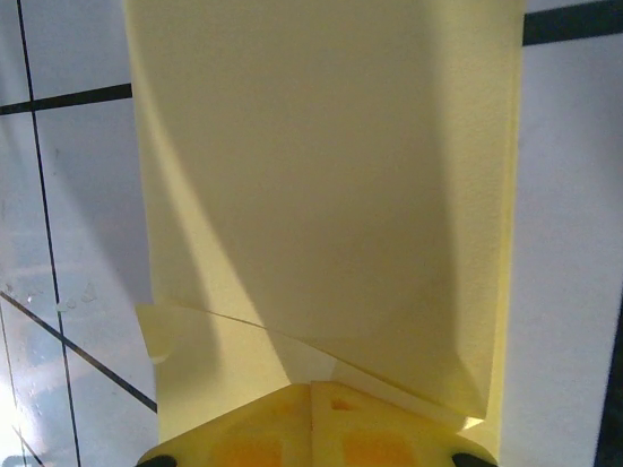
Between the spot at pixel (26, 121) and the spot at pixel (306, 455), the one more in the foreground is the spot at pixel (306, 455).
The spot at pixel (313, 426) sits 7.0 cm from the camera.
When the spot at pixel (72, 320) and the spot at pixel (83, 42) are compared by distance to the camera, the closer is the spot at pixel (83, 42).
The estimated depth of the spot at pixel (147, 301) from the camera is 13.7 cm.
The z-distance from the camera to the spot at pixel (363, 383) is 8.4 cm.
The actual distance between the spot at pixel (83, 42) and the spot at pixel (26, 121) is close to 6.5 cm.
